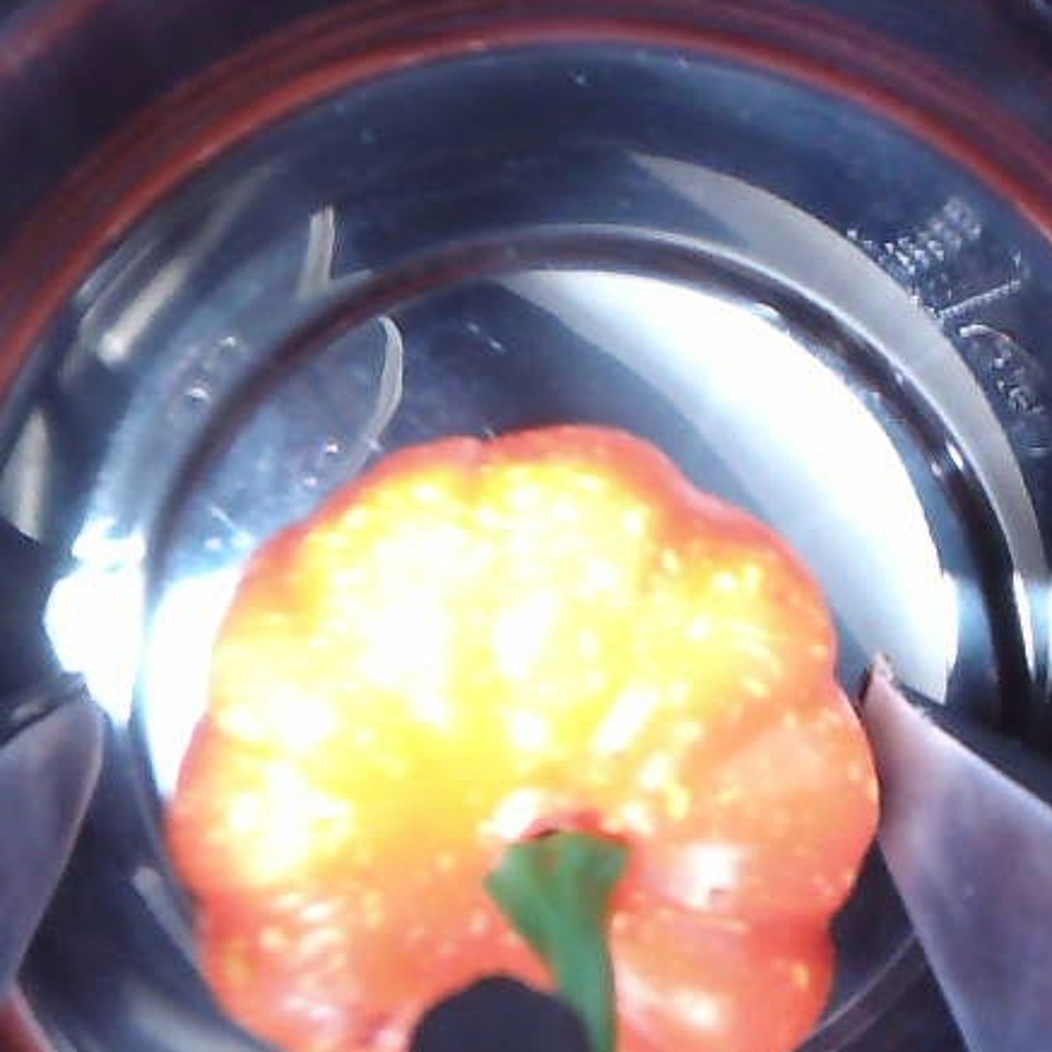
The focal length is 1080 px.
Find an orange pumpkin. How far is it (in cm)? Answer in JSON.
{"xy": [511, 639], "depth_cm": 9.9}
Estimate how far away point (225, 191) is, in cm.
13.5
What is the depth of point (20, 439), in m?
0.133
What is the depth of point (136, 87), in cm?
11.8
